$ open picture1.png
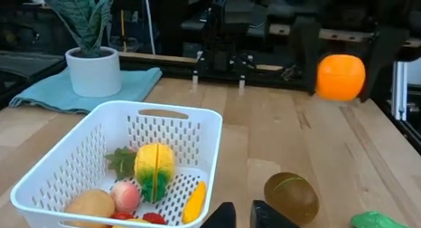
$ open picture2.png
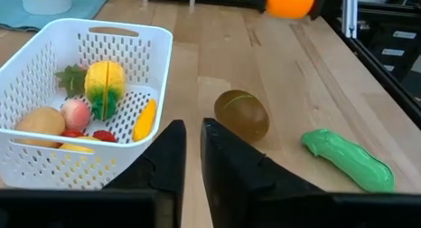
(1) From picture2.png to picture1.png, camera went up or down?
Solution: up
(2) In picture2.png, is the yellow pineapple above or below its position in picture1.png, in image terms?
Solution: above
